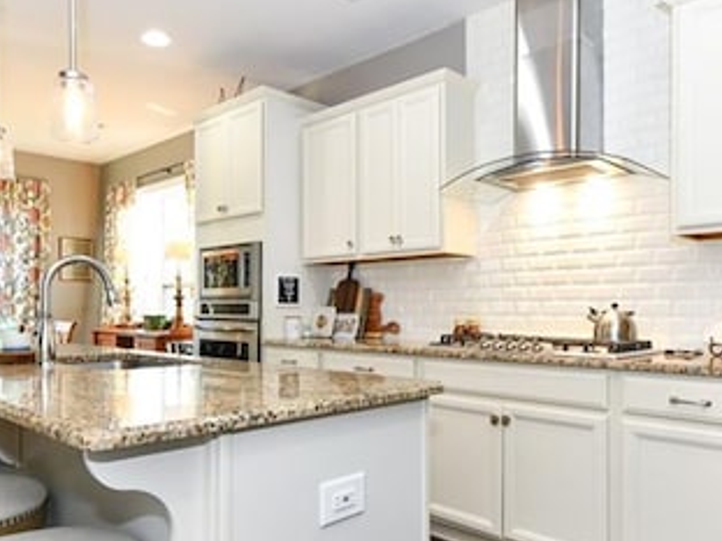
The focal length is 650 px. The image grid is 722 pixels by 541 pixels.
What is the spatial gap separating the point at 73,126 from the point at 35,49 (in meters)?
2.55

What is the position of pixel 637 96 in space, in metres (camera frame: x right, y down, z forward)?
(1.28, -0.80, 3.08)

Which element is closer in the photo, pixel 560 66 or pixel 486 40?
pixel 560 66

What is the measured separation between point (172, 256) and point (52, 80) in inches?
61.0

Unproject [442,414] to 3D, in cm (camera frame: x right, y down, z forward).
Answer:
(38, 69, 306)

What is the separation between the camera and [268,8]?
12.1ft

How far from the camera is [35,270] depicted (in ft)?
22.0

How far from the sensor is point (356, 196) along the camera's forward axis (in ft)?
13.0

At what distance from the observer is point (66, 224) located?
7.04m

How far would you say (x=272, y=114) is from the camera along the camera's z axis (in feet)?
13.9

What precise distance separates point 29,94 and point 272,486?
475 cm

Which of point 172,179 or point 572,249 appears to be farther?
point 172,179

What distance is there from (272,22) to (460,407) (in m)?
2.45

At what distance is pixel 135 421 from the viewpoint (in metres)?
1.10

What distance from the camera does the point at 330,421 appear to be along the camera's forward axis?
1434 mm

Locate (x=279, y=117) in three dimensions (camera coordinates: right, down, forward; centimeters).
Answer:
(-53, -99, 428)

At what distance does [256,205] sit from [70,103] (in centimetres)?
218

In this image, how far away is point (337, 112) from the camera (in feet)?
13.4

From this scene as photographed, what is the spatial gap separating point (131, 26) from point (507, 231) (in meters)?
2.49

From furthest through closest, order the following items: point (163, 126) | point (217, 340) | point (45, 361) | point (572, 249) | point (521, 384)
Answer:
point (163, 126) > point (217, 340) > point (572, 249) > point (521, 384) > point (45, 361)

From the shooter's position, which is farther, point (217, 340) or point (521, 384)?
point (217, 340)

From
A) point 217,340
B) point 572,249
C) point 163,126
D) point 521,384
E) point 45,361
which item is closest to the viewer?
point 45,361

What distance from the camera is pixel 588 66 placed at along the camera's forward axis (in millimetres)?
3133
